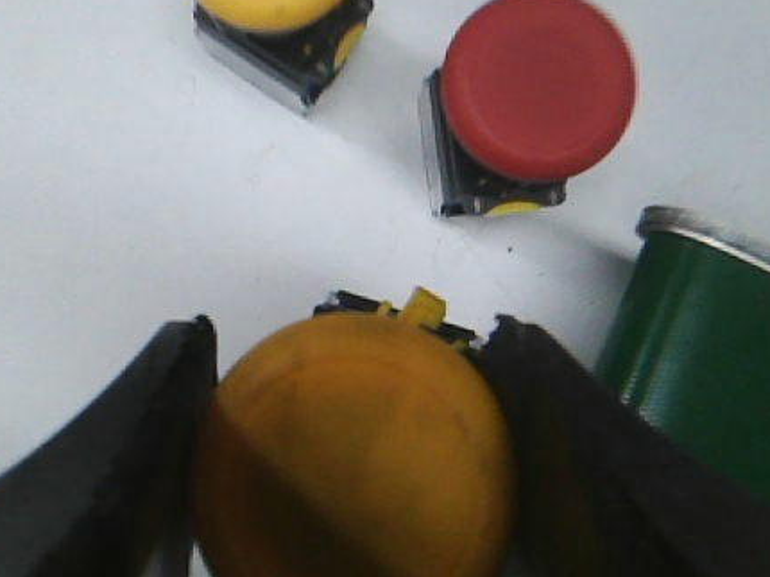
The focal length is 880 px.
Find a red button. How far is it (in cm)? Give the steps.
Location: (538, 76)
Endpoints: (443, 85), (634, 85)
Size in the image = 634 - 443 = 191 px
True size: about 3.8 cm
Distance = focal length * true size / size in the image = 880 * 3.8 / 191 = 17.5 cm
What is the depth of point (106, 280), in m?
0.24
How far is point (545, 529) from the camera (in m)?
0.10
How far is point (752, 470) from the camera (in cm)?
17.0
